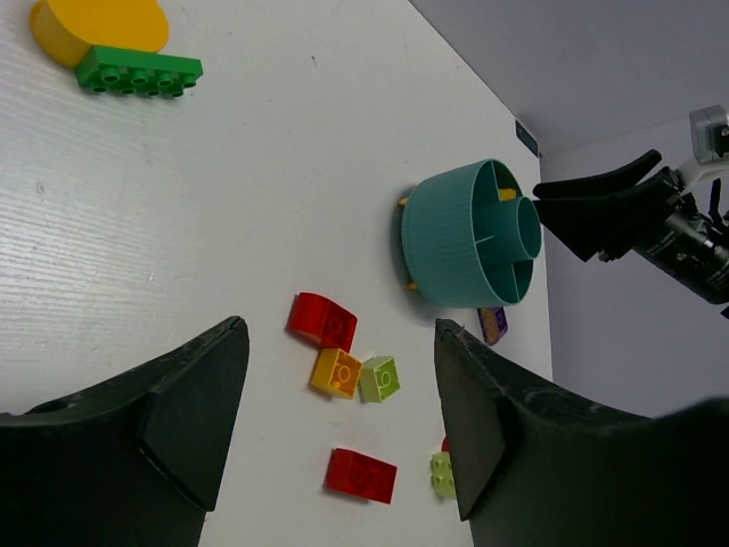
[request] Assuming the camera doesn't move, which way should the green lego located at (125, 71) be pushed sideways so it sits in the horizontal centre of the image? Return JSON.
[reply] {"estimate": "right"}
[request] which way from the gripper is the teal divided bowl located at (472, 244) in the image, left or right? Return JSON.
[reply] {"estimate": "right"}
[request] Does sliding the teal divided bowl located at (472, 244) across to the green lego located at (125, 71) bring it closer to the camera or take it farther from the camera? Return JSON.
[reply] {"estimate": "closer"}
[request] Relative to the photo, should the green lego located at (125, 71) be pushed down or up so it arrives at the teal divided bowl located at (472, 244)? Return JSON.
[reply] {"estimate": "down"}
